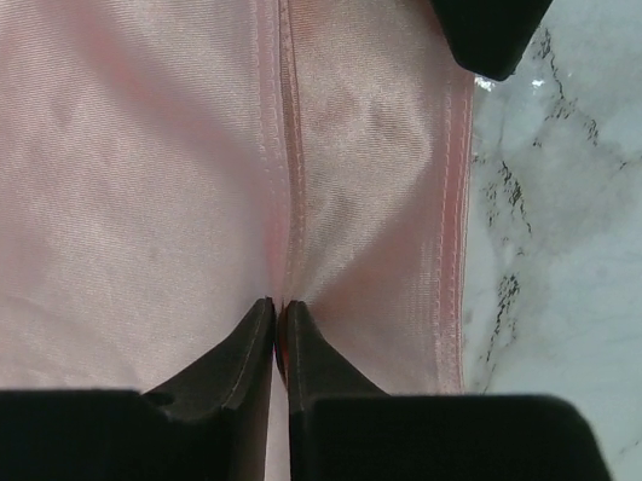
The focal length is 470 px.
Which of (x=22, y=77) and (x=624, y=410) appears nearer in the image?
(x=22, y=77)

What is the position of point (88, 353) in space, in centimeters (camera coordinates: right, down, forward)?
(-8.0, 3.9, 15.9)

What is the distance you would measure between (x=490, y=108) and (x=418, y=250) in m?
0.046

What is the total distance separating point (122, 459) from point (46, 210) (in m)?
0.131

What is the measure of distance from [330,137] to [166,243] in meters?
0.061

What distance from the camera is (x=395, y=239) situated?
5.79 inches

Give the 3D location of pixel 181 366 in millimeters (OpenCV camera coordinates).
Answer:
(-48, 44, 161)

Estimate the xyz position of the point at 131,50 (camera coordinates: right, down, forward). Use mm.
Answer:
(-53, -53, 131)

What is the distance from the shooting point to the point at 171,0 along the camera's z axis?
0.128m

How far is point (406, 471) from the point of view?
1.17 inches

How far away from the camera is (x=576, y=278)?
152 mm

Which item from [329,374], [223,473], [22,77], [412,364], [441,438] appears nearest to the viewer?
[441,438]

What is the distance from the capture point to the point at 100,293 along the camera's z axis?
6.00 inches

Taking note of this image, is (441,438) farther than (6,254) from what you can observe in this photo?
No

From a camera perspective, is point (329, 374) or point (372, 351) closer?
point (329, 374)

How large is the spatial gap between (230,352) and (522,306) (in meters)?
0.102

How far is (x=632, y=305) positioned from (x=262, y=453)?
12.6 centimetres

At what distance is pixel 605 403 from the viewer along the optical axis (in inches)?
6.55

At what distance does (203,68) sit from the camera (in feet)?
0.434

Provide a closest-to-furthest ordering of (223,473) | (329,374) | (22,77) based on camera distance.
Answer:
(223,473), (329,374), (22,77)

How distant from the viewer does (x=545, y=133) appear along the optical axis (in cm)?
13.9

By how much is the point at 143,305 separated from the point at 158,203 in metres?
0.035

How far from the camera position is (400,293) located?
0.152 meters
